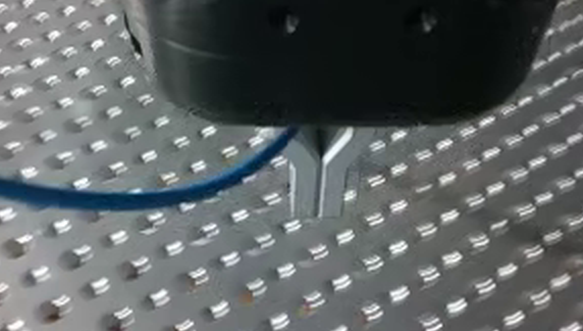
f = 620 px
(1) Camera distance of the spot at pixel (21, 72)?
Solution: 262 millimeters
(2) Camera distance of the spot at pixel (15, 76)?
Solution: 261 millimeters
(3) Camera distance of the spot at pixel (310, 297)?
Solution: 213 millimeters
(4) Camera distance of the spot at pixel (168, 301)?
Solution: 204 millimeters
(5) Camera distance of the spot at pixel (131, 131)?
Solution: 251 millimeters
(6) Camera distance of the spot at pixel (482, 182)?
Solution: 260 millimeters
